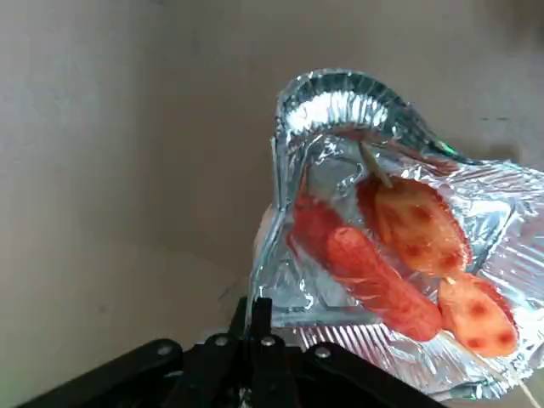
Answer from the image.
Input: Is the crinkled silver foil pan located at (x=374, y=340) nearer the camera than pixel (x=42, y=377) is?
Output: Yes
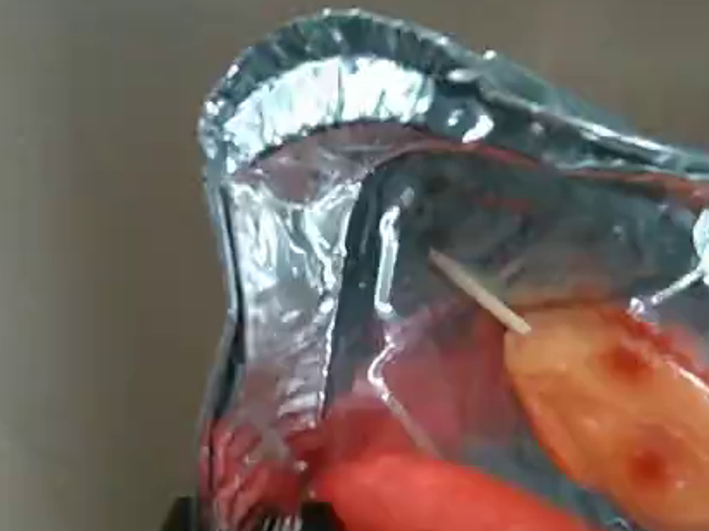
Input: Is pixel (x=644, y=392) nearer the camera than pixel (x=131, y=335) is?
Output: Yes
